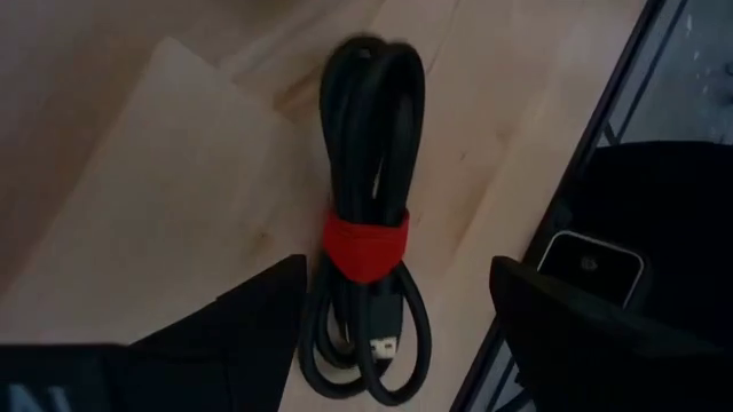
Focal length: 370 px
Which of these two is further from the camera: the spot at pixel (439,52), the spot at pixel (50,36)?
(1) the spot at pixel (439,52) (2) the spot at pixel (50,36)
(1)

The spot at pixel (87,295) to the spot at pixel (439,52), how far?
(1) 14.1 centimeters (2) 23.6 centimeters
(1)

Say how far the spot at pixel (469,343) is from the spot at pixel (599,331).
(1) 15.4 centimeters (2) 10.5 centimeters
(1)

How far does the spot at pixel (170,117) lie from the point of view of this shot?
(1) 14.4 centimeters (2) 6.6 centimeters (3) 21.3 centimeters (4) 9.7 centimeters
(4)

